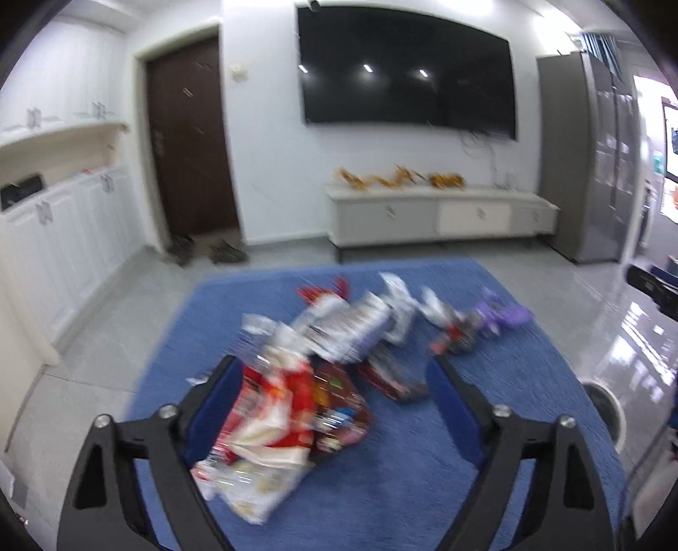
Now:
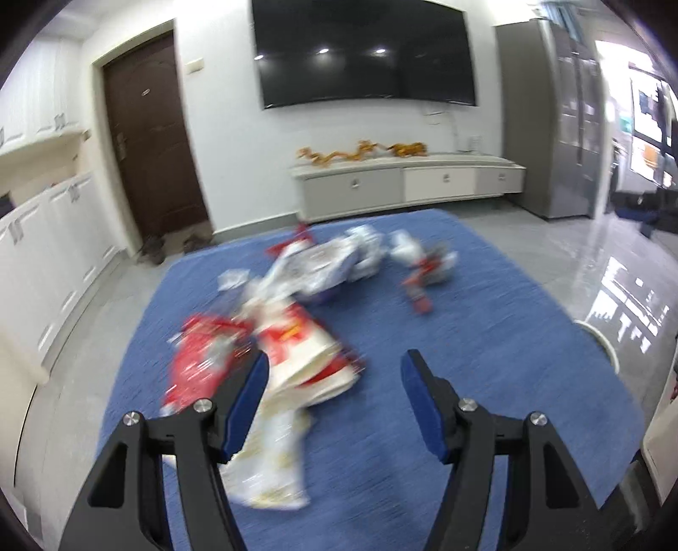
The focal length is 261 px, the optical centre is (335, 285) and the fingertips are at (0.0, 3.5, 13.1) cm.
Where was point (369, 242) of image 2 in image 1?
[401, 303]
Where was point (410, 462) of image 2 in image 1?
[412, 528]
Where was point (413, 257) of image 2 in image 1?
[443, 320]
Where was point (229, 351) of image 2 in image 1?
[249, 401]
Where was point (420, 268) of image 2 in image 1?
[448, 333]
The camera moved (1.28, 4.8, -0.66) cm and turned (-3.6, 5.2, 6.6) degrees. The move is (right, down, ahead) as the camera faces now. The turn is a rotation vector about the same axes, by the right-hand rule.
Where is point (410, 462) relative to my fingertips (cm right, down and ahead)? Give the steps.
In image 1: (412, 528)
Lens distortion: too large to triangulate
Estimated depth ≈ 16.7 cm
Right of the camera ≈ 6.0 cm
Down from the camera ≈ 14.1 cm
Offset = (right, down, depth) - fingertips = (6.0, 14.1, 16.7) - (0.0, 3.5, 13.1) = (6.0, 10.6, 3.6) cm
Between the fingers? no
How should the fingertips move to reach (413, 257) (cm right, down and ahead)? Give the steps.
In image 1: (443, 320)
Lens distortion: small
Corrected for the turn = (443, 320) rotated by (3.6, -5.2, -6.6) degrees = (418, 292)
Disparity in y = 292 - 257 = 35 px
Pixels from centre = 292 - 285 = 7 px
Depth = (focal length · move down - pixels from centre · move ahead) / disparity = (261 · 4.8 - 7 · (-0.66)) / 35 = (1252.8 - (-4.62)) / 35 = 1257.42 / 35 = 35.9 cm
Right of the camera ≈ 11.2 cm
Down from the camera ≈ -4.0 cm
Offset = (right, down, depth) - fingertips = (11.2, -4.0, 35.9) - (0.0, 3.5, 13.1) = (11.2, -7.5, 22.8) cm
Between the fingers? no
